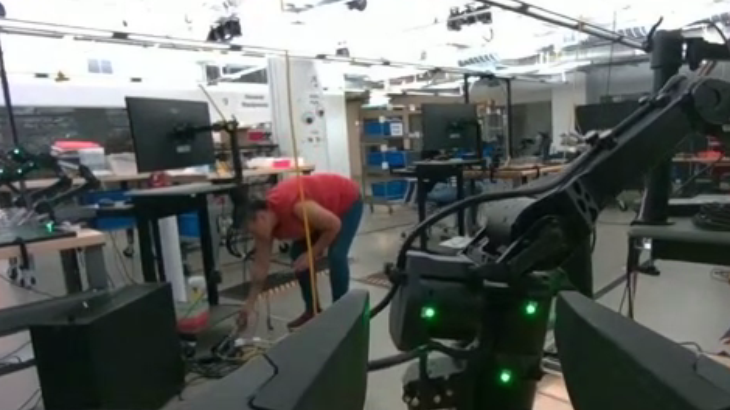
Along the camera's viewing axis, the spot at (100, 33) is 4.85 metres out.
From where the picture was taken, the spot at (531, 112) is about 5.52 metres away.
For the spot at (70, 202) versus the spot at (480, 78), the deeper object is the spot at (480, 78).
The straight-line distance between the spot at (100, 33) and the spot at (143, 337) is 3.53 metres.
